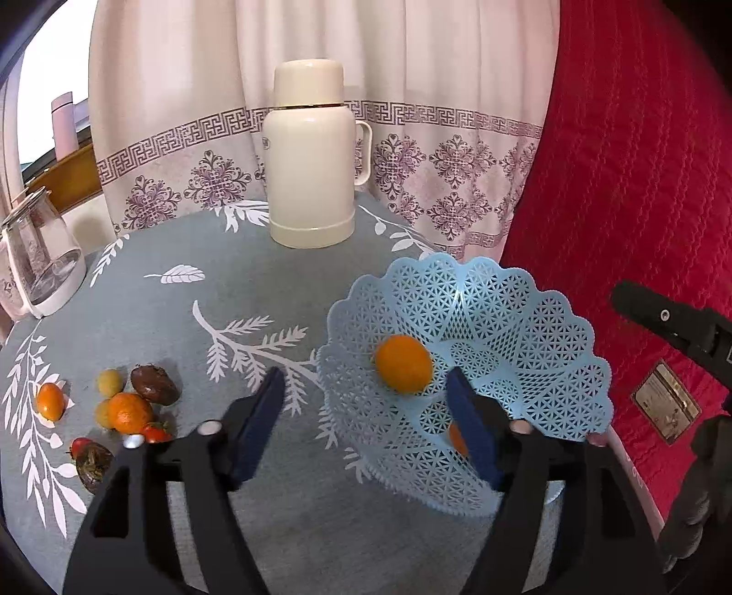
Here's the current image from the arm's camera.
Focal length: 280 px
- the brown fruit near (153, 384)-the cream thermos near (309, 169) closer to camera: The brown fruit.
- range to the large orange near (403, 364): 0.190 m.
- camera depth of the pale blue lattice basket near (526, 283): 0.228 m.
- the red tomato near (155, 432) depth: 0.142 m.
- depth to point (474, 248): 0.913 m.
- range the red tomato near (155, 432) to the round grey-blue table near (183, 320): 0.135 m.
